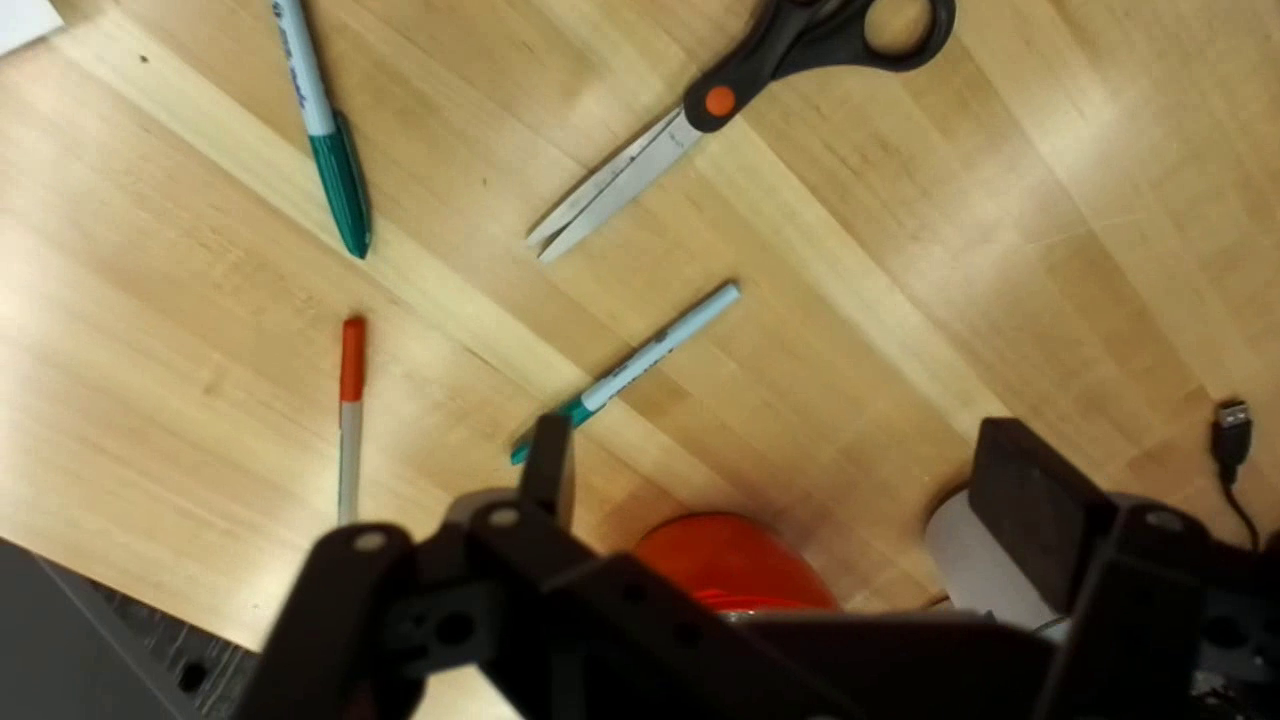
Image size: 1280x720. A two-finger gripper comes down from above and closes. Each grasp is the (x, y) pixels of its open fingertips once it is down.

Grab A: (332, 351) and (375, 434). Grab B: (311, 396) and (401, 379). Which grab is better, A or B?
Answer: B

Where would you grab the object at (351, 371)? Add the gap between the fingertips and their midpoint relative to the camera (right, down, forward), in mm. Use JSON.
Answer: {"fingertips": [[321, 402], [386, 412]], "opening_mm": 30, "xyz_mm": [-137, 22, 351]}

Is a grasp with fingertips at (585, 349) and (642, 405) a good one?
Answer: Yes

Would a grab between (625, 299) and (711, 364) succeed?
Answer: Yes

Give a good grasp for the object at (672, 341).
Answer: [[634, 323], [676, 365]]

